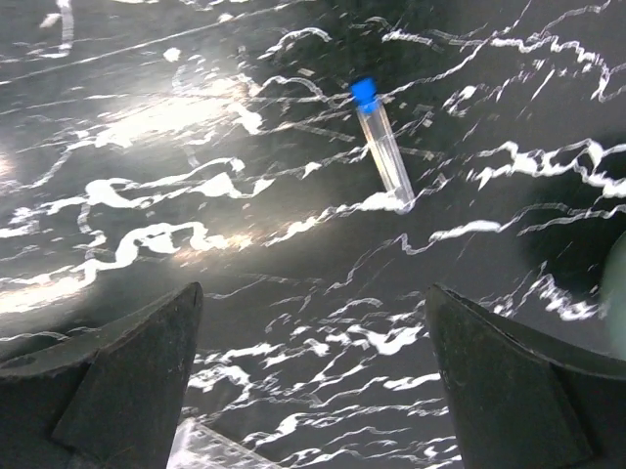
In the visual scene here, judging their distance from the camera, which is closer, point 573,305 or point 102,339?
point 102,339

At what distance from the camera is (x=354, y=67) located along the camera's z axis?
220 mm

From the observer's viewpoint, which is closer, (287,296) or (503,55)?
(503,55)

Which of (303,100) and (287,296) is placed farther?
(287,296)

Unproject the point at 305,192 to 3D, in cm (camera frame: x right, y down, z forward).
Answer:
(-0.7, -3.0, 25.6)

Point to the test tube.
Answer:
(383, 147)

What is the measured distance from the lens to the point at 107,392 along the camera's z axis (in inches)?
3.14

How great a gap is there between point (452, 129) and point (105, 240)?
0.25m

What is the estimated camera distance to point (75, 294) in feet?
0.95

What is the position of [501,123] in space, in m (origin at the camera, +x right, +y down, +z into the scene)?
(0.115, -0.072, 0.237)

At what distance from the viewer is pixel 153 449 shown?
0.10 meters

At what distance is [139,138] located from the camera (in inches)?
9.31

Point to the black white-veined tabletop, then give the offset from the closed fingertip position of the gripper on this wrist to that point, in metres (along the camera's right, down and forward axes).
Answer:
(147, 147), offset (-0.105, -0.077, 0.090)

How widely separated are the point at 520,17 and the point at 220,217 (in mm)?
216

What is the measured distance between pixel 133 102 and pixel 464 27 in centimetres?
19.5

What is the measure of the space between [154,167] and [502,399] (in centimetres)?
23.2

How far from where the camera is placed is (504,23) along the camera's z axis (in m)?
0.21

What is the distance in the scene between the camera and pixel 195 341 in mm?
139

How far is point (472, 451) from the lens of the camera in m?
0.10
